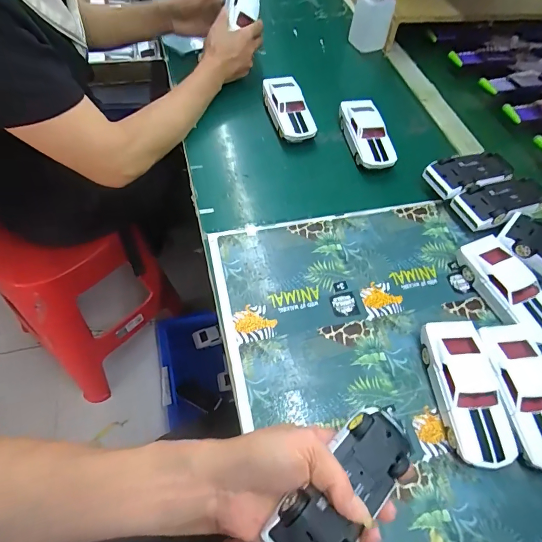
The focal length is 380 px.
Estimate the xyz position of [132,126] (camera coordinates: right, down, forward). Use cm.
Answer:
(-17.1, -17.9, 47.3)

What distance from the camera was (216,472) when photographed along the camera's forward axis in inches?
10.44

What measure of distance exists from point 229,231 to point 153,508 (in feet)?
0.966

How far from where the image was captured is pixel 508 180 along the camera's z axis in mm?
492

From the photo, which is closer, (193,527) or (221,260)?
(193,527)

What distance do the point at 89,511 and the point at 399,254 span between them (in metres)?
0.390

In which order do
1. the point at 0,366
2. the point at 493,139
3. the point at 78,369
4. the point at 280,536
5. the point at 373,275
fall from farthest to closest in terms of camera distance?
1. the point at 0,366
2. the point at 78,369
3. the point at 493,139
4. the point at 373,275
5. the point at 280,536

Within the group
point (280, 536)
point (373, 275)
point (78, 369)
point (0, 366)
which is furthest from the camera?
point (0, 366)

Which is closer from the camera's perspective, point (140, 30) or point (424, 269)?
point (424, 269)

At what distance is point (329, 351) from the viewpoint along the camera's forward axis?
15.46 inches

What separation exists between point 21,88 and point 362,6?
1.809 ft

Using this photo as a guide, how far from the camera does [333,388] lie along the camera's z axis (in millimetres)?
371

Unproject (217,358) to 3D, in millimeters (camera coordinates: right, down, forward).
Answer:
(-157, 256, 1113)

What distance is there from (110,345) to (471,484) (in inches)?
32.96

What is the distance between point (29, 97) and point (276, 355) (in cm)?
38.1

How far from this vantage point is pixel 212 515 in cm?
26.0

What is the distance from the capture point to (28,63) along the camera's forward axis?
392 mm

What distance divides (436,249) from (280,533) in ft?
1.152

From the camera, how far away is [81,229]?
729mm

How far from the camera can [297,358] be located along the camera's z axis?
0.387 meters

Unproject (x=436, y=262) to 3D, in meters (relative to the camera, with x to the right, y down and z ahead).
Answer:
(0.198, -0.010, 0.455)

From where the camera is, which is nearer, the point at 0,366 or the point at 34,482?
the point at 34,482

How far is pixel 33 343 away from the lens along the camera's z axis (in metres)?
1.135
